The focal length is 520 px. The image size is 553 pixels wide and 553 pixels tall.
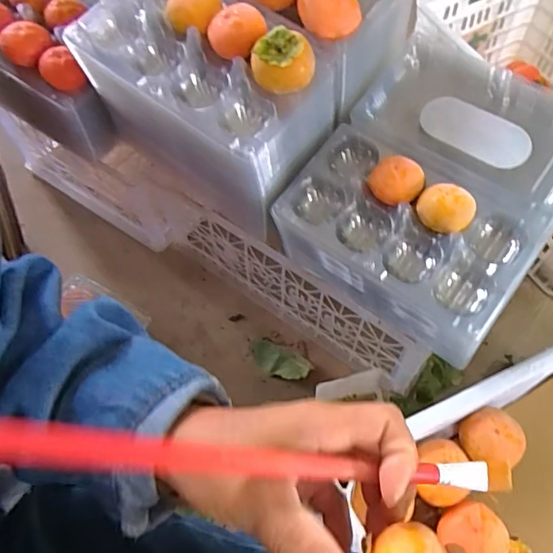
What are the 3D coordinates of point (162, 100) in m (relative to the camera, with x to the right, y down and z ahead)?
(-0.112, -0.176, 0.524)

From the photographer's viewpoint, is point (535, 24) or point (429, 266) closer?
point (429, 266)

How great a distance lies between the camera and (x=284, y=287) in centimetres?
72.4

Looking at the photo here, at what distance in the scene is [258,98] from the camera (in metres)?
0.521

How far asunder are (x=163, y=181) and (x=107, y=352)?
1.499 feet

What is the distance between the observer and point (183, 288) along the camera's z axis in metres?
0.860

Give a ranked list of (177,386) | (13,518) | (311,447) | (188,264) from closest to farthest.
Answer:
(311,447), (177,386), (13,518), (188,264)

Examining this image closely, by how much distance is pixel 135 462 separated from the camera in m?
0.219

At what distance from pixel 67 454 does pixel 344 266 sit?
1.260 feet

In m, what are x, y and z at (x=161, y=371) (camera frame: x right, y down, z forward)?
(-0.061, 0.051, 0.293)

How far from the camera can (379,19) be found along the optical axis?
0.532 metres

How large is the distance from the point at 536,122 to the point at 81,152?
0.575 m

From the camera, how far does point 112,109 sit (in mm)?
653

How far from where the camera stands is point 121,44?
0.559m

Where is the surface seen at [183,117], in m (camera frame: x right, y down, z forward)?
(-0.090, -0.158, 0.521)

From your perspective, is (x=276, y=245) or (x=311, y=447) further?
(x=276, y=245)

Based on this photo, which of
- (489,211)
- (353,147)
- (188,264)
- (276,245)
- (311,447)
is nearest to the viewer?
(311,447)

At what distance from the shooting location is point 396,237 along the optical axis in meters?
0.533

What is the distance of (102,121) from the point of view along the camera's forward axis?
2.253ft

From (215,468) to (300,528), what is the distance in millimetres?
45

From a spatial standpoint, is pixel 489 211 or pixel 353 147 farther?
pixel 353 147

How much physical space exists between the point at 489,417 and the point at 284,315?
35.7cm

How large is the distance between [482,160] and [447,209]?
0.372 ft
